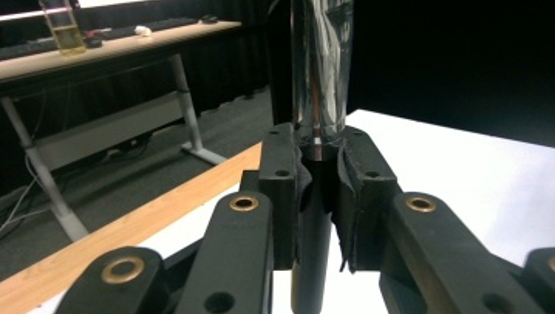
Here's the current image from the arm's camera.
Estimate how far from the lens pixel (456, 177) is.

45.1 cm.

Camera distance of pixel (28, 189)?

Somewhere near 172.5 cm.

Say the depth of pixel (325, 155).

10.1 cm or so.

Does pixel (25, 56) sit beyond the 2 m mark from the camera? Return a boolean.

False

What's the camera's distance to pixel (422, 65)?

It's roughly 88.8 cm from the lens.

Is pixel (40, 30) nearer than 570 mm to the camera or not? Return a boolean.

False

